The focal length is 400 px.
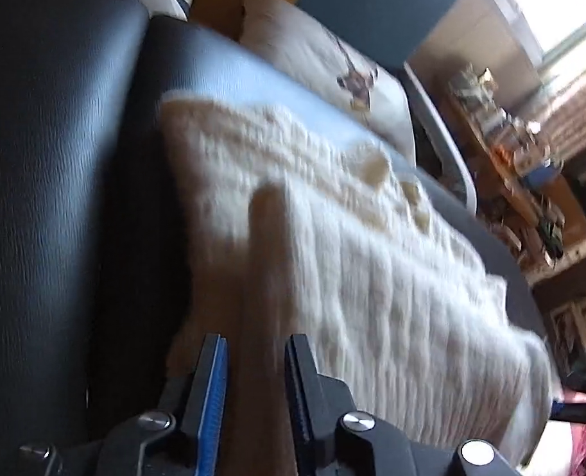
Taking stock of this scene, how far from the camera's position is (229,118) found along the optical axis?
20.8 cm

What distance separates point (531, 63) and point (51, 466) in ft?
6.38

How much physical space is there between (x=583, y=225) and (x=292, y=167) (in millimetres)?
2409

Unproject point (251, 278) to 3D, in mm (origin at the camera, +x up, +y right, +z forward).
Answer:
(-15, -16, 149)

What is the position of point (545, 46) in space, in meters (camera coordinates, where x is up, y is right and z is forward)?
(0.874, 1.197, 1.399)

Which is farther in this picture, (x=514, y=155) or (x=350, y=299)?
(x=514, y=155)

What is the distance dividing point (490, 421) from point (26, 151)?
12.07 inches

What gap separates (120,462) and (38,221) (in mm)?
125

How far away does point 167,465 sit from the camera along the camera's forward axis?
6.8 centimetres

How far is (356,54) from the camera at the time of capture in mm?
817

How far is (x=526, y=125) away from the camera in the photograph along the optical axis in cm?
147.4

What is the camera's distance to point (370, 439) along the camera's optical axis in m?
0.07

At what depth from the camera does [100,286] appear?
6.17 inches

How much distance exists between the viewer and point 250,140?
211 mm

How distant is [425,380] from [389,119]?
29.75 inches

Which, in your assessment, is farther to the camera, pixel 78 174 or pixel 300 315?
pixel 78 174

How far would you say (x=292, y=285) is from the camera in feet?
0.47

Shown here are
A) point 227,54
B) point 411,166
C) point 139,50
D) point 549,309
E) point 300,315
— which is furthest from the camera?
point 549,309

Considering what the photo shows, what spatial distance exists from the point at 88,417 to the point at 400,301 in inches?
5.83

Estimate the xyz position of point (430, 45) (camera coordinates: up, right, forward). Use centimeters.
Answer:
(69.4, 51.6, 125.6)

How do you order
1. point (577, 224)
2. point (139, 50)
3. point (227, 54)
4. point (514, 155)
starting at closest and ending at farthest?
point (139, 50) < point (227, 54) < point (514, 155) < point (577, 224)

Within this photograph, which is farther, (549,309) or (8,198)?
(549,309)

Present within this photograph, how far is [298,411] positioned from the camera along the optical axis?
0.289 ft
